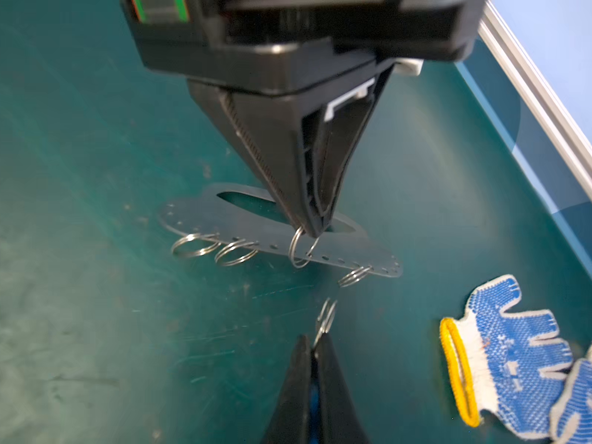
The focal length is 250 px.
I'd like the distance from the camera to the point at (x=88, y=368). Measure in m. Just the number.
0.135

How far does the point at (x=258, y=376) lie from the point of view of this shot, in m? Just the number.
0.163

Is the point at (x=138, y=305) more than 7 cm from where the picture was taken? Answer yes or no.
yes

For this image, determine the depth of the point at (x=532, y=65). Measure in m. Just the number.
0.347

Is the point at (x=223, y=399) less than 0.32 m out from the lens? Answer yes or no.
yes

